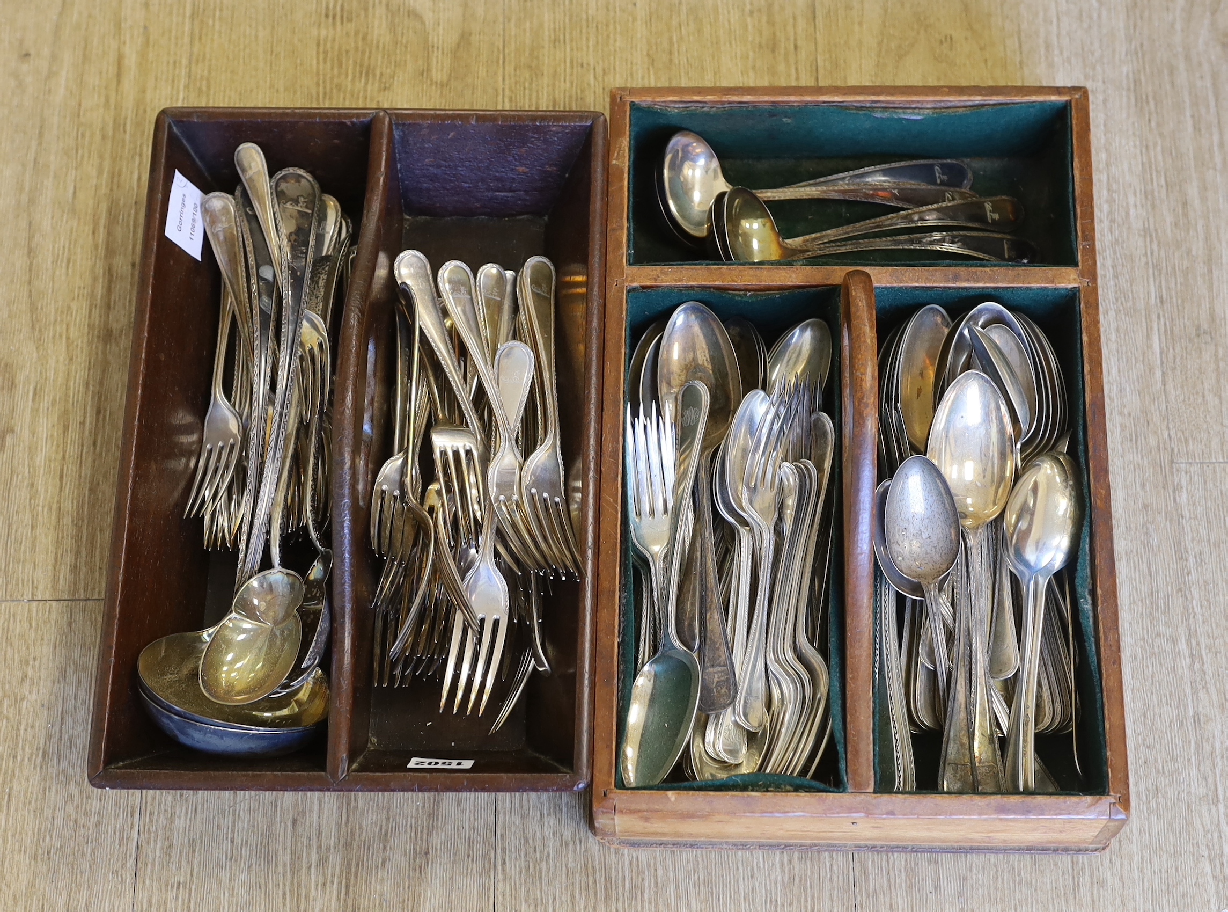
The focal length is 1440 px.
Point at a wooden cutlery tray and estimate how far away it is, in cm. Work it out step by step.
Position in the image: (861, 315)
Edge pixels: (855, 94), (873, 843)
Span in pixels = √((873 − 855)² + (843 − 94)²) = 749 px
Physical span ≈ 37.9 cm
Depth = focal length × physical span ÷ span in pixels = 1440 × 37.9 ÷ 749 = 72.9 cm
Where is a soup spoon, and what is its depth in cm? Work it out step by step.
Position in the image: (978, 503)
Edge pixels: (970, 790), (974, 370)
Span in pixels = √((974 − 970)² + (790 − 370)²) = 420 px
Physical span ≈ 21.0 cm
Depth = focal length × physical span ÷ span in pixels = 1440 × 21.0 ÷ 420 = 72.0 cm
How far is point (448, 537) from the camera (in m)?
0.726
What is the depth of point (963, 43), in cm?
85.2
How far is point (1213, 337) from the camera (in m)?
0.807
